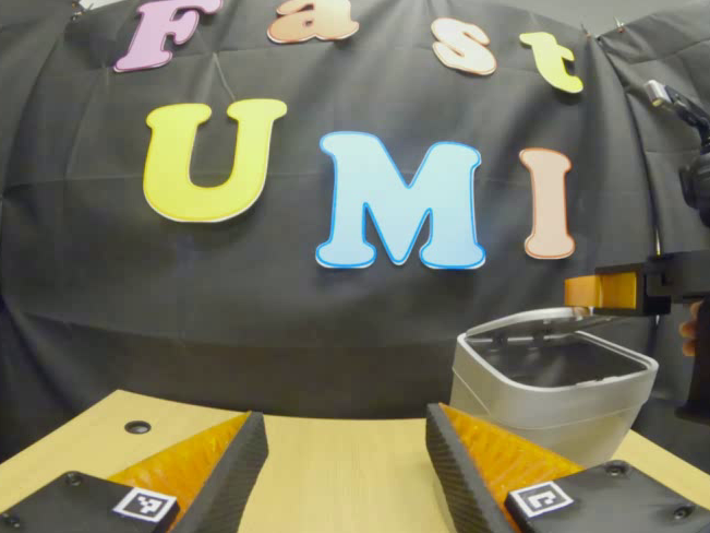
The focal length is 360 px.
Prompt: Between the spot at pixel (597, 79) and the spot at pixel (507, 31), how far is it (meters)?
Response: 0.390 m

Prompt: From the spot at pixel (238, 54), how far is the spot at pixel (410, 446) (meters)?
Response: 1.140 m

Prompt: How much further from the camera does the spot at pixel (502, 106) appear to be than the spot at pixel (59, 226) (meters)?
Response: 0.137 m

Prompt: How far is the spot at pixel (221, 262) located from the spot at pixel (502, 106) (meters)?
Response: 0.848 m

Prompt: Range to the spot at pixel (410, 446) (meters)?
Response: 0.634 m

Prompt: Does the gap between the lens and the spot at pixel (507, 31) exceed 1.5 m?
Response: no

